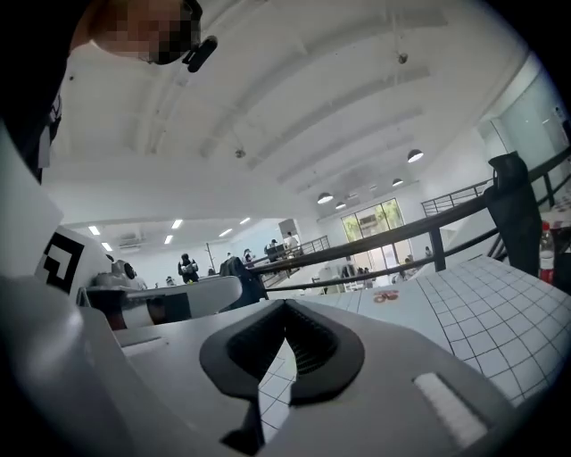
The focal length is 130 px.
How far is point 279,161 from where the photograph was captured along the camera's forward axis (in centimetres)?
371.9

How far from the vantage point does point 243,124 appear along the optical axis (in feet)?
7.112

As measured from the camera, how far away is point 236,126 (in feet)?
7.078

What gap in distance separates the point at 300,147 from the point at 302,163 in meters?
0.684

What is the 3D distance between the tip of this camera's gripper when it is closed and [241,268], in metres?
1.255

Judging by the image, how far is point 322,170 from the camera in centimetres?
441.6

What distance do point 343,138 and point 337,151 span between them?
1.304 feet

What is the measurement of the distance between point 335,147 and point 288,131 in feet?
5.018

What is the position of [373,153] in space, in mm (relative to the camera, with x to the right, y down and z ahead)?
(2915, -2591, 3701)

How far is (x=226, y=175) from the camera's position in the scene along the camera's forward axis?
3.356 m

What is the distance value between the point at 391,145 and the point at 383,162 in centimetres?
80.3

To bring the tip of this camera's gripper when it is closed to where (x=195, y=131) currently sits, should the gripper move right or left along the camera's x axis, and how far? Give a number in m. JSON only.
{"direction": "left", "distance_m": 1.700}

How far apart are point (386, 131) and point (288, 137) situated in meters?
2.888

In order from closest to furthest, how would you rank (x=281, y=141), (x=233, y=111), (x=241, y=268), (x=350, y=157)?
(x=241, y=268)
(x=233, y=111)
(x=281, y=141)
(x=350, y=157)

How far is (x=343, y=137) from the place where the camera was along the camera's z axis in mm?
3160

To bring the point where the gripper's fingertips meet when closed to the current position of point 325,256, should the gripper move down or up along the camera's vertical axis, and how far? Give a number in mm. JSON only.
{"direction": "down", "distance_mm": 113}

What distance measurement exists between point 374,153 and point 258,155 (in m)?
3.761

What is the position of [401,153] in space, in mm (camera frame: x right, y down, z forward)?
(4208, -2816, 3616)

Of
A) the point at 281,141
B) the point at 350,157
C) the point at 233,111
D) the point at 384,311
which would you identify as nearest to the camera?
the point at 384,311

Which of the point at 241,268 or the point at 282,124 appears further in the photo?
the point at 282,124

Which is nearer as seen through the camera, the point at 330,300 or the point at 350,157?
the point at 330,300

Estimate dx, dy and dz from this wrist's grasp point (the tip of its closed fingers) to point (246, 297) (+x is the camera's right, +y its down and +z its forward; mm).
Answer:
(-358, 559, 1035)

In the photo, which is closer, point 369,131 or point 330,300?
point 330,300

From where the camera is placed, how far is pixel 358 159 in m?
3.966

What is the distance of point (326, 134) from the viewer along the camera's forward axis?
2998 millimetres

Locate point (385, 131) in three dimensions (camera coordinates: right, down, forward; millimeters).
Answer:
(2851, -2855, 2817)

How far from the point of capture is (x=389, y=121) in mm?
2530
